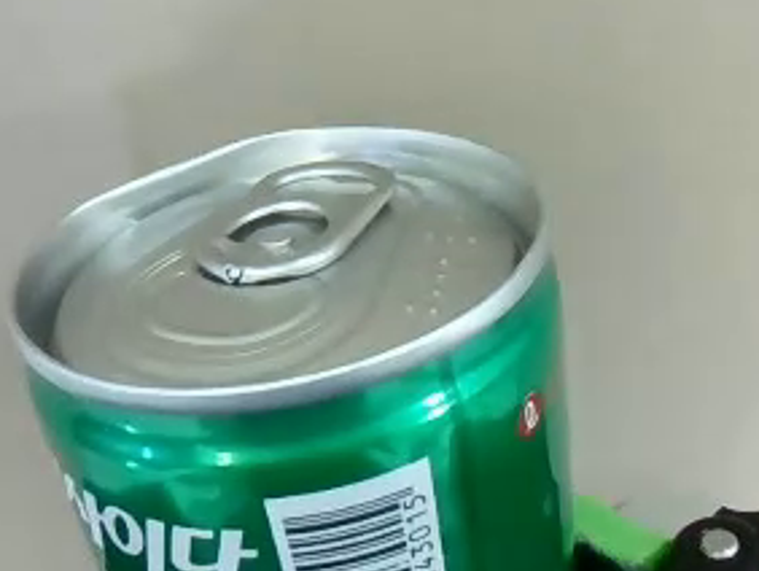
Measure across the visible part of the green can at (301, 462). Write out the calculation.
Actual span: about 5.2 cm
Opposite edges: (71, 498), (563, 423)
Apparent span = sqrt((563 - 71)^2 + (498 - 423)^2) = 498 px
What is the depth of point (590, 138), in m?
0.145
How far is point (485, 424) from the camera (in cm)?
8.9
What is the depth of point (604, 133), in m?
0.144
